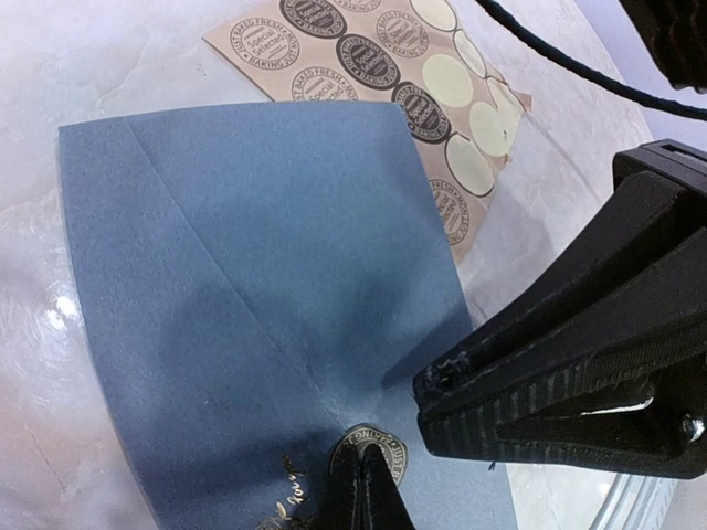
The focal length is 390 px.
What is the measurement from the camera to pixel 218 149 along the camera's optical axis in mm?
97

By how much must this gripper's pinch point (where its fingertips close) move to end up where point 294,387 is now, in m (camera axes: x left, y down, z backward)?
(0.016, -0.020, 0.000)

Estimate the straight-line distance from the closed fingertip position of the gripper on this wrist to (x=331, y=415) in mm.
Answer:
14

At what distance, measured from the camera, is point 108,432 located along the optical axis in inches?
2.80

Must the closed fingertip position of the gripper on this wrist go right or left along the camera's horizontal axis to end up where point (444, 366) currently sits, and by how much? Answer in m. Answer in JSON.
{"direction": "right", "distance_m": 0.017}

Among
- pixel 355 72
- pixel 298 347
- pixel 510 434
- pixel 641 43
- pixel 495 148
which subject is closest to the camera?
pixel 510 434

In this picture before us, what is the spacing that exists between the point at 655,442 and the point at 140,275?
0.13 metres

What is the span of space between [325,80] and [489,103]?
0.09 metres

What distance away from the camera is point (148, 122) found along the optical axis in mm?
89

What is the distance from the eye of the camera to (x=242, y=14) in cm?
11.0

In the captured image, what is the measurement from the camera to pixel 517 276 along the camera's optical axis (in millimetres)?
150

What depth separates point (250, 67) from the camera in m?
0.11

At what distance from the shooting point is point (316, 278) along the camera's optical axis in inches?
4.08

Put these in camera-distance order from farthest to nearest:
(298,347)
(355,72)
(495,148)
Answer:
(495,148) > (355,72) > (298,347)

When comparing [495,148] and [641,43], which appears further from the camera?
[641,43]

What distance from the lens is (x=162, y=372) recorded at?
0.08 metres

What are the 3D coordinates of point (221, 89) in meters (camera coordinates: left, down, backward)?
(0.039, -0.051, -0.102)

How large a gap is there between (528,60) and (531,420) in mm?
221

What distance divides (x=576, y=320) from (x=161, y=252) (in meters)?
0.09

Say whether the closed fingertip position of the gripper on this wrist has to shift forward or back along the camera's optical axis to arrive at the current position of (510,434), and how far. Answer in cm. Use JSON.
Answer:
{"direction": "back", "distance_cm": 2.2}

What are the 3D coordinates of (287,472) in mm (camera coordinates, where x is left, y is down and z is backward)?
(17, 52, -88)

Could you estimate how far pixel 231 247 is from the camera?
0.308 ft

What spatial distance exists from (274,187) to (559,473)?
169 millimetres

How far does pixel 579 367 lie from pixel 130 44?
0.447 ft

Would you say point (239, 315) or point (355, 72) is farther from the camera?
point (355, 72)

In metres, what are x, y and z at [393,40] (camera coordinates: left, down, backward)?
(-0.016, -0.093, -0.142)
